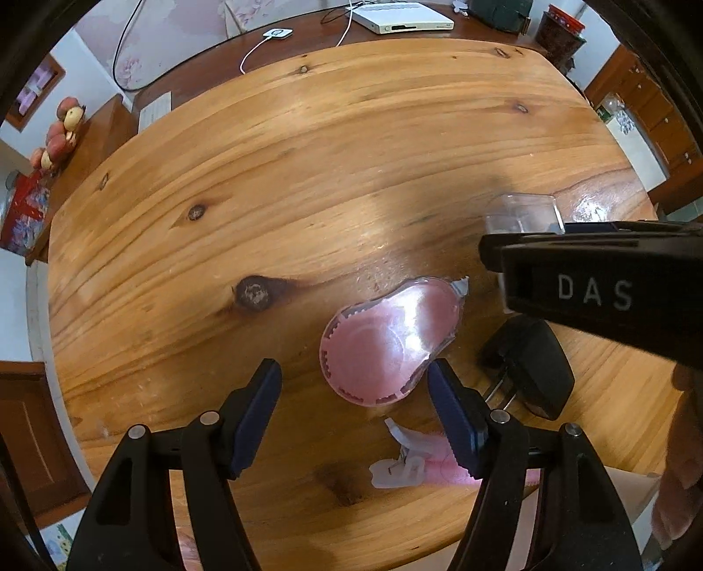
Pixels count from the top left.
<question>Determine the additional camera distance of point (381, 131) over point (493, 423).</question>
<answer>Around 8.5 cm.</answer>
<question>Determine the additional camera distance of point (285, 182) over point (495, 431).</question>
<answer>Around 8.2 cm.</answer>
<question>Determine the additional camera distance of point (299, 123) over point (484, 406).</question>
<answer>Around 7.8 cm.</answer>
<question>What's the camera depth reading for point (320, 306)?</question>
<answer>Around 13.4 cm.</answer>
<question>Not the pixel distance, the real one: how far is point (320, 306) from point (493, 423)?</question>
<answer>Around 9.5 cm.</answer>
